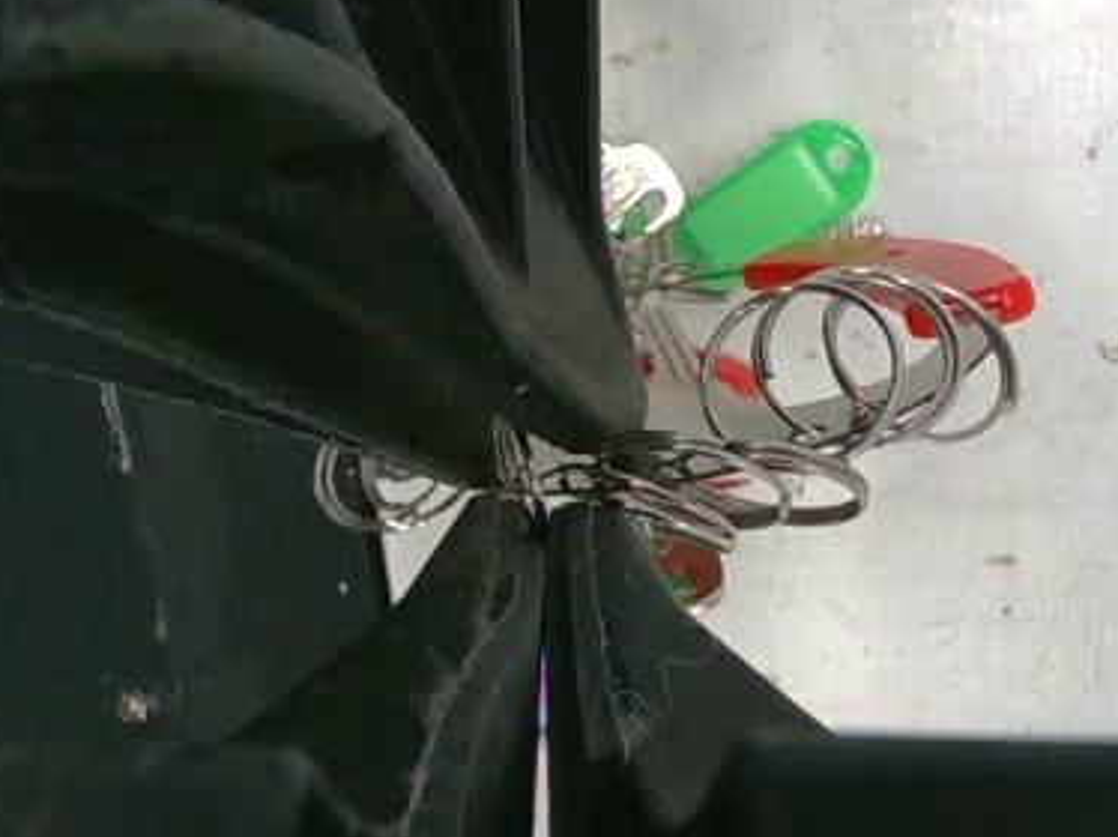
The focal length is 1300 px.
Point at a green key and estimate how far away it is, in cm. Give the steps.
Location: (793, 192)
Edges: (685, 262), (866, 141)
Apparent span = √((866 − 685)² + (262 − 141)²) = 218 px
Physical span ≈ 4.8 cm
Distance from the camera = focal length × physical span ÷ apparent span = 1300 × 4.8 ÷ 218 = 28.6 cm
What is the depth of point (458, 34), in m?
0.12
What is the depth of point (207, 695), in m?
0.36
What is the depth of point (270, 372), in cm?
12.1
